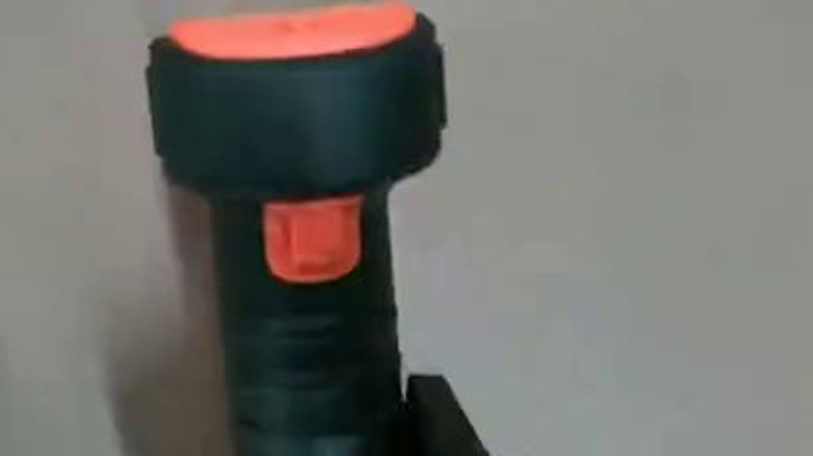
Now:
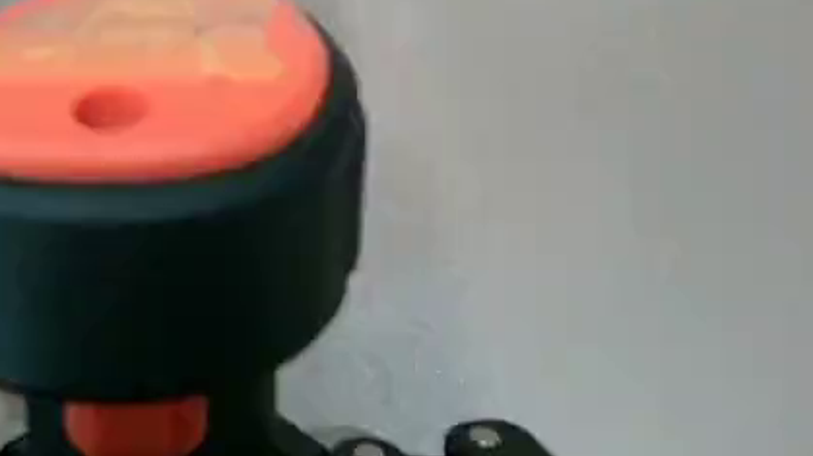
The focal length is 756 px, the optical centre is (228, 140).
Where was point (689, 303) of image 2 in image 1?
[675, 294]
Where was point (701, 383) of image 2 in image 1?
[677, 371]
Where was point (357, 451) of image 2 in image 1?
on the gripper
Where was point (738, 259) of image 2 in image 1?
[725, 252]
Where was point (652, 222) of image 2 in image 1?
[650, 211]
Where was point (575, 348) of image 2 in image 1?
[563, 334]
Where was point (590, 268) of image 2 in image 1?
[586, 255]
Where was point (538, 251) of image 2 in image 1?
[537, 235]
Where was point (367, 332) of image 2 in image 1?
hidden
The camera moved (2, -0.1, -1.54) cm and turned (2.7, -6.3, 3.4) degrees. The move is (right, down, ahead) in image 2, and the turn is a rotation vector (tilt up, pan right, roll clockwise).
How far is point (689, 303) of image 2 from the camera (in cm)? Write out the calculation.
In image 1: (675, 294)
Lens distortion: small
Without the rotation = (675, 294) rotated by (-2.7, 6.3, -3.4) degrees = (812, 313)
Disparity in x = 812 - 689 = 123 px
Pixels from centre = 812 - 228 = 584 px
Depth = (focal length * move right - pixels from centre * move ahead) / disparity = (756 * 2 - 584 * (-1.54)) / 123 = (1512 - (-899.36)) / 123 = 2411.36 / 123 = 19.6 cm
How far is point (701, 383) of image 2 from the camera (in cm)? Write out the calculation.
In image 1: (677, 371)
Lens distortion: small
Without the rotation = (677, 371) rotated by (-2.7, 6.3, -3.4) degrees = (822, 398)
Disparity in x = 822 - 701 = 121 px
Pixels from centre = 822 - 228 = 594 px
Depth = (focal length * move right - pixels from centre * move ahead) / disparity = (756 * 2 - 594 * (-1.54)) / 121 = (1512 - (-914.76)) / 121 = 2426.76 / 121 = 20.1 cm
